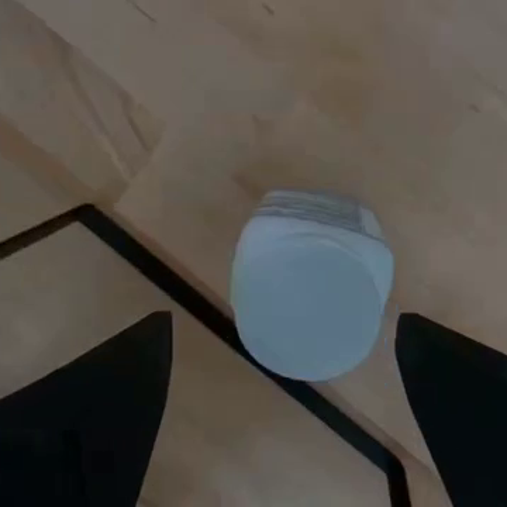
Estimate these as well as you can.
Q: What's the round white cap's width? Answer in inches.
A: 1.6
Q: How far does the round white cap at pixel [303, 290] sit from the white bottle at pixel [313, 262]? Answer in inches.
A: 0.3
